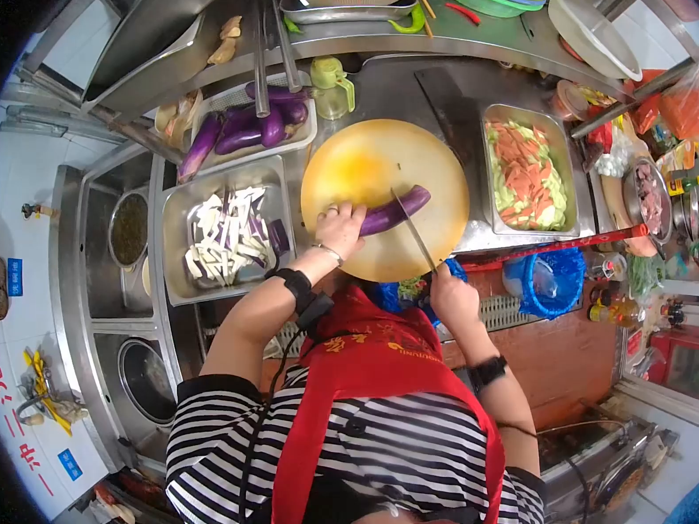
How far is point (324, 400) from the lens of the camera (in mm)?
218

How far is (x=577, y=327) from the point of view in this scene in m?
1.31

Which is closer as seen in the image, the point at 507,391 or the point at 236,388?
the point at 236,388

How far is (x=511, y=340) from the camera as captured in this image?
139.4 centimetres

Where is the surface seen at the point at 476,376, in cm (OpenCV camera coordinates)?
(19.2, 17.8, 35.6)

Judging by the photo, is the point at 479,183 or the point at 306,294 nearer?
the point at 306,294

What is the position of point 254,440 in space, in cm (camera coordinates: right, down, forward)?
(-8.4, 14.9, 18.3)

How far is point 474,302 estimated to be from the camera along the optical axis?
403 mm

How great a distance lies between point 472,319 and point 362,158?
0.40 meters

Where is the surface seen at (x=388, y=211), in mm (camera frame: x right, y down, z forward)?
(75, -100, 525)

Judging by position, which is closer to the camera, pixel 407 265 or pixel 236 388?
pixel 236 388

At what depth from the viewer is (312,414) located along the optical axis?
0.666 ft

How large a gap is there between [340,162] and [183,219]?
0.41 meters

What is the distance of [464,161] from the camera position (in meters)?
0.56

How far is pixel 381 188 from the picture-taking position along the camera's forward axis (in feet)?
1.85

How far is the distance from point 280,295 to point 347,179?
1.007 ft

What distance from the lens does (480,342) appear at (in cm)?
36.8

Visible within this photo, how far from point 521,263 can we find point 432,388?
43.65 inches

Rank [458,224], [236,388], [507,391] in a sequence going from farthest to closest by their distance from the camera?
1. [458,224]
2. [507,391]
3. [236,388]

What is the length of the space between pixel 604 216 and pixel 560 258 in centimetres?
60.3

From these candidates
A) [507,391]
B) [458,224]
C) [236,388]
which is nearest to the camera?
[236,388]

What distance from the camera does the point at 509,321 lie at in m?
1.37

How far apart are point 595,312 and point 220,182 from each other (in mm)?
2073
